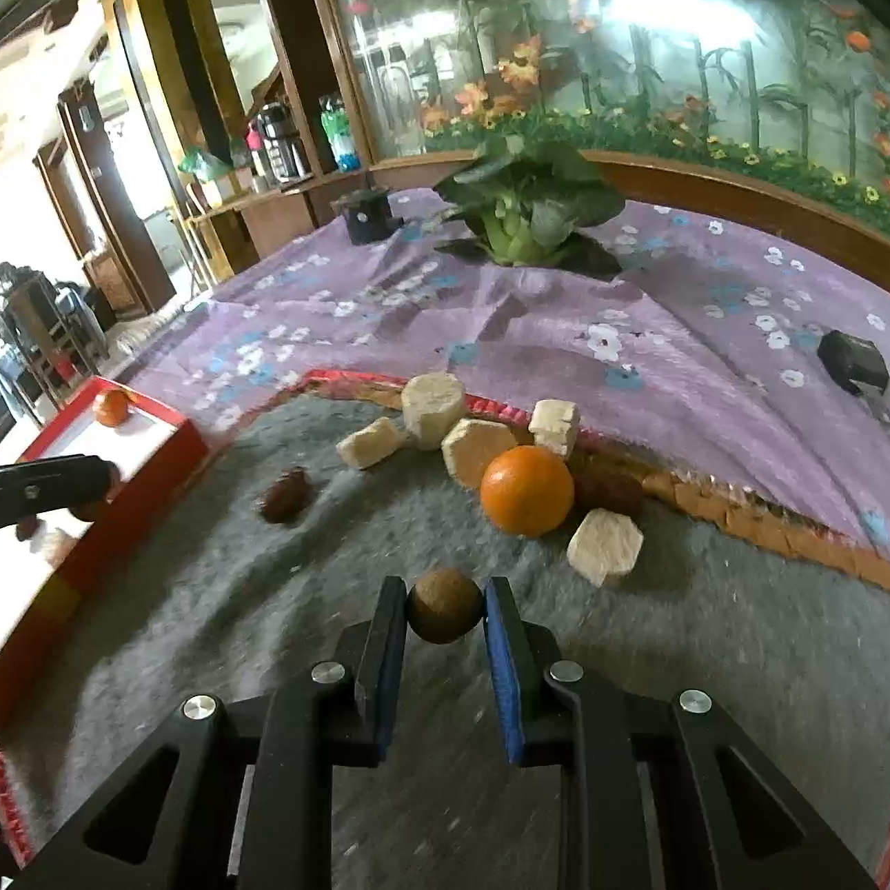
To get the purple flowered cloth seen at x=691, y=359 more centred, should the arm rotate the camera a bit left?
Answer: No
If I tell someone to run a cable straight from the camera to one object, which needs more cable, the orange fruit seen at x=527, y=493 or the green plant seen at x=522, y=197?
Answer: The green plant
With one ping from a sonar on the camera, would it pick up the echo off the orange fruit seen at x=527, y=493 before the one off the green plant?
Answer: Yes
